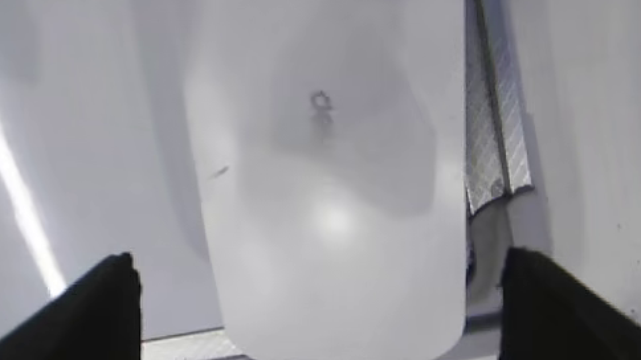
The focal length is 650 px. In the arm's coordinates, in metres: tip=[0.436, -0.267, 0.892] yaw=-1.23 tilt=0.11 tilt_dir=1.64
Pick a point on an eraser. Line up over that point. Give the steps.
Eraser: pixel (321, 102)
Where the gripper would land: (328, 218)
Error right in the image ≈ -0.002 m
Error up in the image ≈ 0.027 m
Image right, in the arm's axes = (cos(yaw), sin(yaw)) = (cos(-1.23), sin(-1.23)) = (0.334, -0.942)
Image up, in the arm's axes = (-sin(yaw), cos(yaw)) = (0.942, 0.334)
Move = error right × image right + error up × image up = -0.002 × (0.334, -0.942) + 0.027 × (0.942, 0.334) = (0.025, 0.011) m
New position = tip + move = (0.436, -0.267) + (0.025, 0.011) = (0.461, -0.256) m
Length of the move = √(0.025² + 0.011²) = 0.027 m
Lined up already (within 0.02 m)? 0.027 ≥ 0.02, so no
